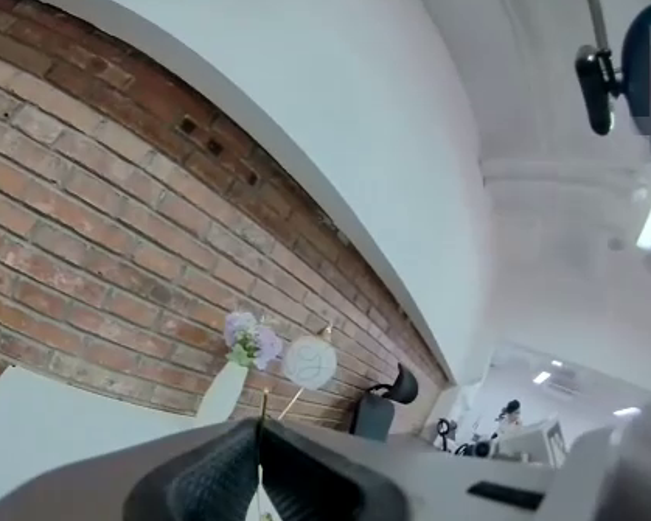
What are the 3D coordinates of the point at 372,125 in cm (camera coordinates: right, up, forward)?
(14.6, 38.9, 67.1)

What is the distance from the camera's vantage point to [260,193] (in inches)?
23.03

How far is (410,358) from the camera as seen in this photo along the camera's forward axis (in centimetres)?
148.2

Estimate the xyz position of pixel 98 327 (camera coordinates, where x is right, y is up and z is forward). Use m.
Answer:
(-0.445, -0.120, 0.313)

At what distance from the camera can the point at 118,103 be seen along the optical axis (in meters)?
0.327

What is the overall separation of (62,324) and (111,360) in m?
0.129

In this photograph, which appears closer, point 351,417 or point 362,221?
point 362,221

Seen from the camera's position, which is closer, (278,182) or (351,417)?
(278,182)

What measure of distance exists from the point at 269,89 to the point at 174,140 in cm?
22.4

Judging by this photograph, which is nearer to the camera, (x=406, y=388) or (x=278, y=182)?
(x=278, y=182)

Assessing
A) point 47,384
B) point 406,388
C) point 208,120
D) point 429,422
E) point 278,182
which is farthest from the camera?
point 429,422

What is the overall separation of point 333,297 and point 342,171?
0.420 m

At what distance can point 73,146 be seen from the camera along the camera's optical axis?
0.893ft

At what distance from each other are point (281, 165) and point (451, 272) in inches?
45.87

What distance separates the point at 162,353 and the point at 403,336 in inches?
48.72

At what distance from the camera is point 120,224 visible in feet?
1.149

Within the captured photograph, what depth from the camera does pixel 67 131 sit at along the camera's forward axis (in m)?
0.259

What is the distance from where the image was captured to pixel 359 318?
3.153ft

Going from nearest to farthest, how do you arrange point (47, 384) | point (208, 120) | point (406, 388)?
point (47, 384) < point (208, 120) < point (406, 388)

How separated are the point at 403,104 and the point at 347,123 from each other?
1.226 ft

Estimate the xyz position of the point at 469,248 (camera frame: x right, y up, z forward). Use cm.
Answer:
(101.0, 10.9, 162.8)

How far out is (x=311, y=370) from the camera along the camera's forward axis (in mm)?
494

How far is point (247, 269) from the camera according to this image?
573mm
